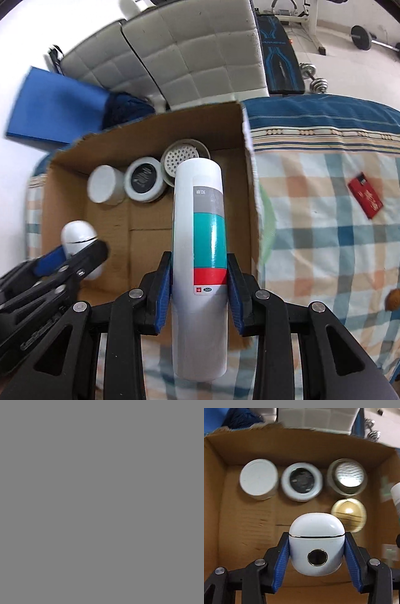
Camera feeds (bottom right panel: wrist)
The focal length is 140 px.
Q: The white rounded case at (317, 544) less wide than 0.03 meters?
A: No
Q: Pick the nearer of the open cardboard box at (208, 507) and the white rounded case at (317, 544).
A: The white rounded case
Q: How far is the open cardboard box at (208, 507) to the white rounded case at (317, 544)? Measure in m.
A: About 0.205 meters
